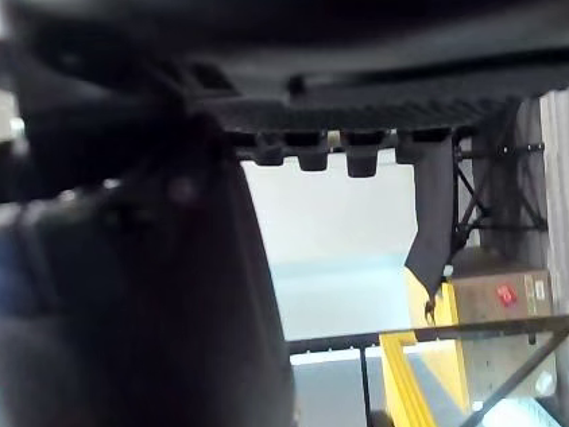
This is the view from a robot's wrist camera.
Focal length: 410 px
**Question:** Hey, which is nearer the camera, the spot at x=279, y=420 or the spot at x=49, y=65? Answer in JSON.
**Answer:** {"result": "spot at x=49, y=65"}

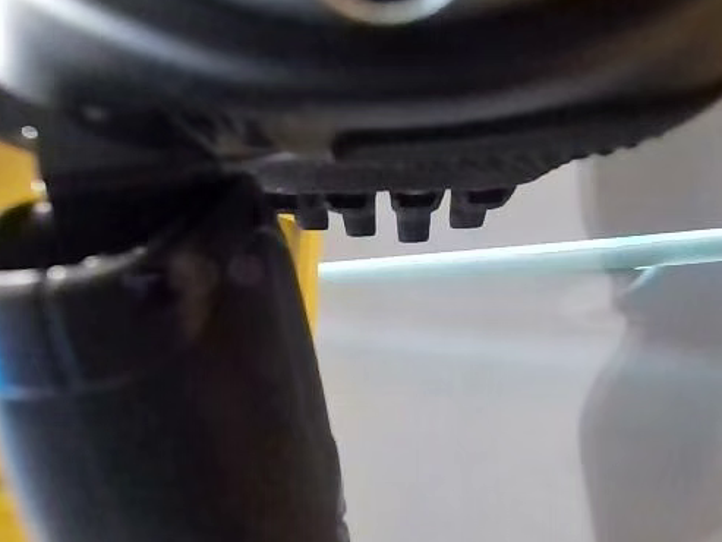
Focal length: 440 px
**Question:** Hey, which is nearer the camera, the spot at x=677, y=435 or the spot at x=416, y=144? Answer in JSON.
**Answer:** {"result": "spot at x=416, y=144"}

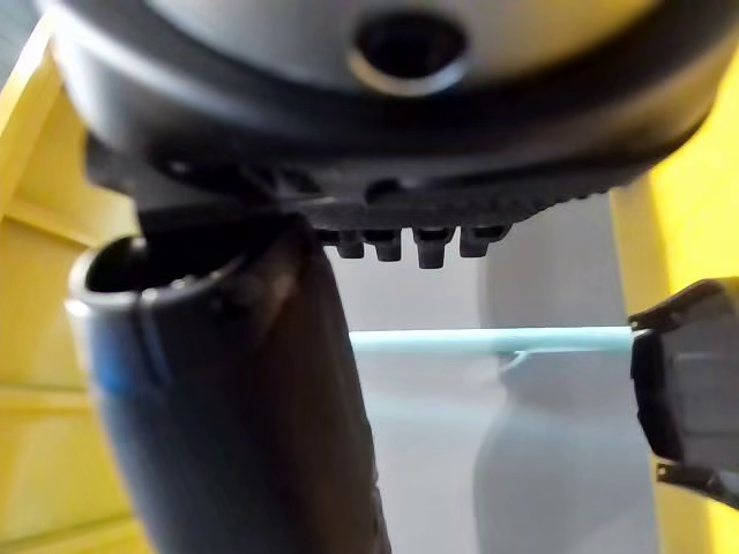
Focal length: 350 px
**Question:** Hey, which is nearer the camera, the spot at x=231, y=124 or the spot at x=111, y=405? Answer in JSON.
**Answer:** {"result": "spot at x=111, y=405"}

